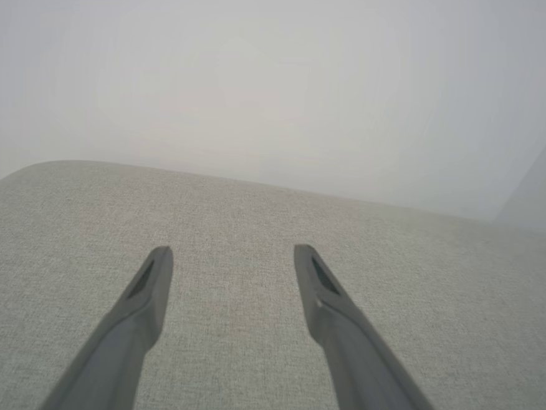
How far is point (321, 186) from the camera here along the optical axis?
0.683 meters

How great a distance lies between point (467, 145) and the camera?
0.692m

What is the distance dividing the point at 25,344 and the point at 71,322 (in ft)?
0.101

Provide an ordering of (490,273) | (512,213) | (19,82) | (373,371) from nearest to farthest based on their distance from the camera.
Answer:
1. (373,371)
2. (490,273)
3. (19,82)
4. (512,213)

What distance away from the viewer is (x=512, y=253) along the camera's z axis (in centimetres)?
45.1

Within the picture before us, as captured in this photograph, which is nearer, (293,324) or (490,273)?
(293,324)

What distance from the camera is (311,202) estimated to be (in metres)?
0.446

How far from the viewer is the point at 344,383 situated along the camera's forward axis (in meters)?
0.068

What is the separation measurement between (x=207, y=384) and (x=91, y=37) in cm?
55.1

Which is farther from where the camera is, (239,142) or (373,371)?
(239,142)

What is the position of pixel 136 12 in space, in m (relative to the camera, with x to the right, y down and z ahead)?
(-0.220, -0.314, 0.469)

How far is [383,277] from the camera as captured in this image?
32.8 centimetres

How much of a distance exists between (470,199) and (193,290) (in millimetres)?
742

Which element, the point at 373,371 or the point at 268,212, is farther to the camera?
the point at 268,212

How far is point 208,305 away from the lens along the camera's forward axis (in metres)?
0.250

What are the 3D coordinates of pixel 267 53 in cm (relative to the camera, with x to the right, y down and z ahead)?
(-1.0, -26.3, 53.3)

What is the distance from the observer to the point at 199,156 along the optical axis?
60.4cm

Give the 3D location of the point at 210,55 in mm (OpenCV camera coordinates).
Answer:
(-107, -259, 520)

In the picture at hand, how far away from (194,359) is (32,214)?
0.829ft

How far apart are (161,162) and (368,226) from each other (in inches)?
16.02

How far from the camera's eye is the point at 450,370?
0.834 ft

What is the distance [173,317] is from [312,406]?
0.117 metres

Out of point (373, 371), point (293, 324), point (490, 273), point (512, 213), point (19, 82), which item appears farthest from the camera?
point (512, 213)
